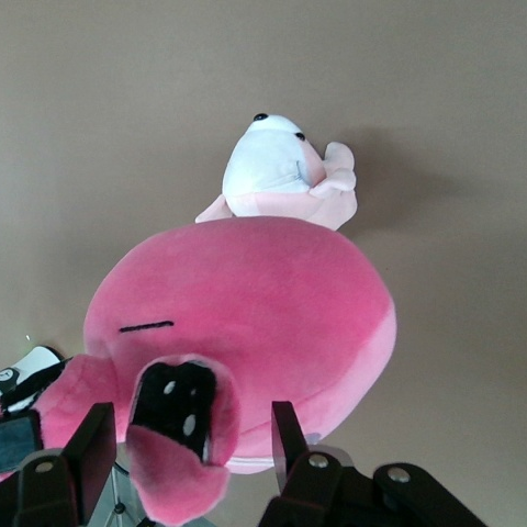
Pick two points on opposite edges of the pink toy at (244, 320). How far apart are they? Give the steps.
Real size ≈ 14.3 cm
Opposite edges: (136, 484), (310, 223)
Size in pixels = √((310 − 136)² + (484 − 223)²) = 314 px
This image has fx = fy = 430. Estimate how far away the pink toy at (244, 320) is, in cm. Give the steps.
Distance from the camera = focal length × real size ÷ size in pixels = 430 × 14.3 ÷ 314 = 19.6 cm
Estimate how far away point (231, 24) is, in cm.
53.5
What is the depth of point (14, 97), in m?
0.81
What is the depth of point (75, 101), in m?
0.72
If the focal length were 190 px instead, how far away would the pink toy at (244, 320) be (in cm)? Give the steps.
Distance from the camera = focal length × real size ÷ size in pixels = 190 × 14.3 ÷ 314 = 8.7 cm
